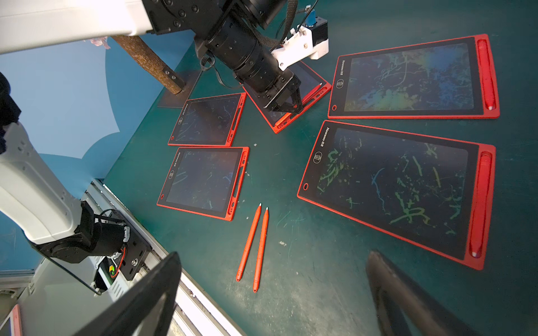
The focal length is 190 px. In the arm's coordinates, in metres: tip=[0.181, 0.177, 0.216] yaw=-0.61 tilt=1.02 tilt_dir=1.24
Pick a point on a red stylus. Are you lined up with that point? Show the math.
Red stylus: pixel (482, 44)
Where the gripper would land if lowered straight down: (331, 266)
Error right in the picture ≈ 0.273 m
Error up in the picture ≈ 0.285 m
Picture right, in the arm's axes = (cos(yaw), sin(yaw)) = (cos(-0.61), sin(-0.61)) = (0.820, -0.573)
Picture up, in the arm's axes = (-sin(yaw), cos(yaw)) = (0.573, 0.820)
Move = error right × picture right + error up × picture up = 0.273 × (0.820, -0.573) + 0.285 × (0.573, 0.820) = (0.387, 0.077) m
Target = tip + move = (0.181, 0.177) + (0.387, 0.077) = (0.568, 0.254) m
Length of the move = √(0.387² + 0.077²) = 0.395 m
Lined up (within 0.02 m)? 0.395 ≥ 0.02, so no
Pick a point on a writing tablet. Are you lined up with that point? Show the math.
Writing tablet: pixel (408, 183)
Where the gripper would land if lowered straight down: (331, 266)
Error right in the picture ≈ 0.118 m
Error up in the picture ≈ 0.095 m
Picture right, in the arm's axes = (cos(yaw), sin(yaw)) = (cos(-0.61), sin(-0.61)) = (0.820, -0.573)
Picture up, in the arm's axes = (-sin(yaw), cos(yaw)) = (0.573, 0.820)
Move = error right × picture right + error up × picture up = 0.118 × (0.820, -0.573) + 0.095 × (0.573, 0.820) = (0.151, 0.010) m
Target = tip + move = (0.181, 0.177) + (0.151, 0.010) = (0.332, 0.187) m
Length of the move = √(0.151² + 0.010²) = 0.151 m
Lined up (within 0.02 m)? 0.151 ≥ 0.02, so no
